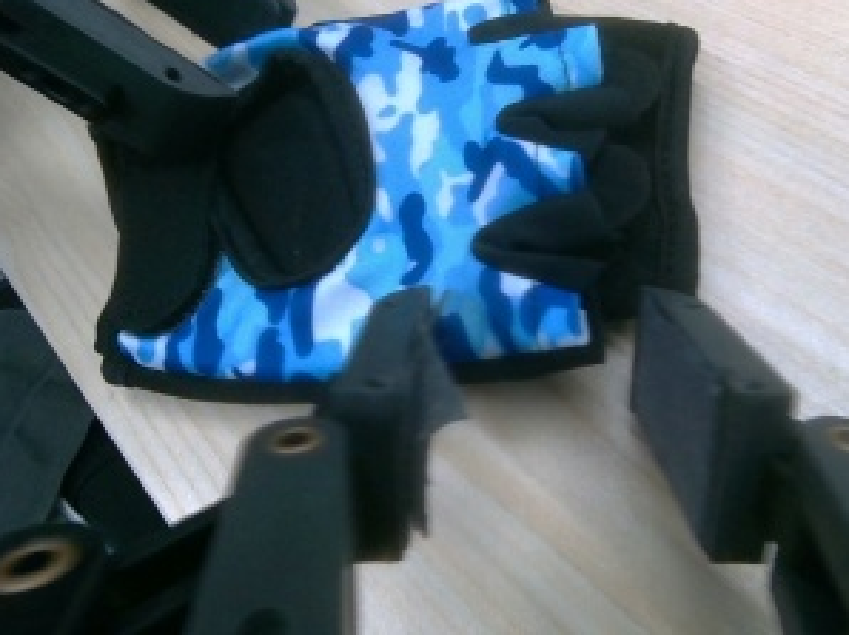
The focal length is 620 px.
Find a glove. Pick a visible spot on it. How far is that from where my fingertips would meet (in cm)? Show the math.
Where the fingertips would meet: pixel (526, 329), depth ≈ 11.2 cm
Glove: pixel (445, 158), depth ≈ 11.8 cm
Forward = object depth - fingertip depth = 11.8 - 11.2 = 0.6 cm
Right of the fingertips ≈ -1.5 cm
Down from the fingertips ≈ -3.2 cm
Distance = √(forward² + right² + down²) = √(0.6² + (-1.5)² + (-3.2)²) = 3.6 cm
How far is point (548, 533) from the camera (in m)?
0.112
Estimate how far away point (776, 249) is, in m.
0.123
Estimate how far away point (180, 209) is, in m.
0.135
